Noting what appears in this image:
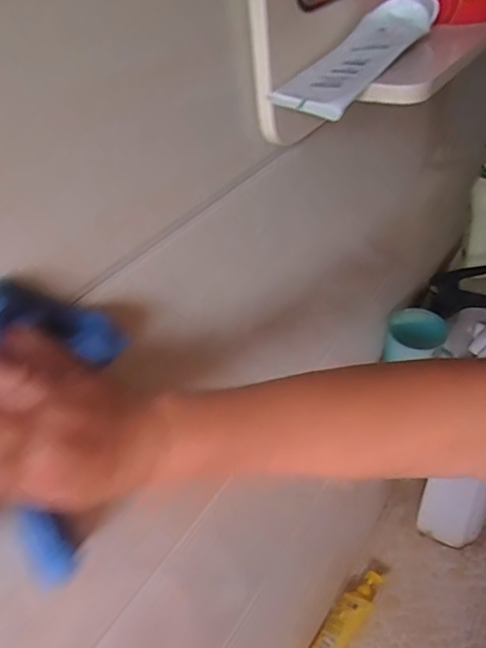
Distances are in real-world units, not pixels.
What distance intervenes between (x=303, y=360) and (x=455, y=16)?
0.632 meters

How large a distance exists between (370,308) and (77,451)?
78.9cm

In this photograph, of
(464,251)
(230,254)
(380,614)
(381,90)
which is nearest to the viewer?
(381,90)

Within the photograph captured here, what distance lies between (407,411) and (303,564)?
3.733 ft

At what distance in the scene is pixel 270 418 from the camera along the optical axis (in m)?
0.314

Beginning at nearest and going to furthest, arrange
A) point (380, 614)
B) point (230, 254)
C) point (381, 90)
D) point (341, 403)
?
point (341, 403) → point (381, 90) → point (230, 254) → point (380, 614)

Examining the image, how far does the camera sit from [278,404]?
0.316 meters

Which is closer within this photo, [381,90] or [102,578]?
[381,90]

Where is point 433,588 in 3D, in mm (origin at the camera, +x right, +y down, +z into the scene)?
(467, 651, 1230)

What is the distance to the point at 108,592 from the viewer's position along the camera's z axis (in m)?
1.221

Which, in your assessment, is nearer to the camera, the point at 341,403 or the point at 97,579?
the point at 341,403

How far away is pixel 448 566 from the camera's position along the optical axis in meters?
1.262

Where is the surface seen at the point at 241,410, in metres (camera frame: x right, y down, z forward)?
(-0.001, 0.054, 0.313)

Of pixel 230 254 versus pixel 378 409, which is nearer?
pixel 378 409

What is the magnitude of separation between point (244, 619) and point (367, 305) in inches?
34.13

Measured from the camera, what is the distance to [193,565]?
1270mm

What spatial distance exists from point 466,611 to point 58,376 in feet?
4.261

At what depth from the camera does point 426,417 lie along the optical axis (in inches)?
11.88

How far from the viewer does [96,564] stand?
48.39 inches

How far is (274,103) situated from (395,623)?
1.217 metres

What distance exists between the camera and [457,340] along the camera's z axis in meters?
0.977

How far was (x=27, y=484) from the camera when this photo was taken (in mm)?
255

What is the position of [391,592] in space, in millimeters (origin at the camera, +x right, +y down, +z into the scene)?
(362, 654, 1218)
